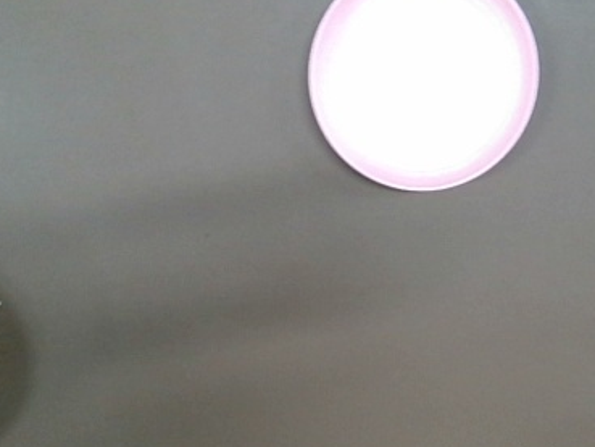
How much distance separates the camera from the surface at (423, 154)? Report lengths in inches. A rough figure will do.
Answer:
About 22 in.
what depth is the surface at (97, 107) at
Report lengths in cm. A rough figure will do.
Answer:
About 59 cm.
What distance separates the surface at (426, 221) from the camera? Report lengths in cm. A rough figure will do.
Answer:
About 58 cm.
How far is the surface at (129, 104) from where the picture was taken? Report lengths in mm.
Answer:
About 583 mm.
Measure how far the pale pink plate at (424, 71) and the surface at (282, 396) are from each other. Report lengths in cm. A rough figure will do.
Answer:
About 35 cm.
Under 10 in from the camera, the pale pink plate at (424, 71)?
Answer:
No.
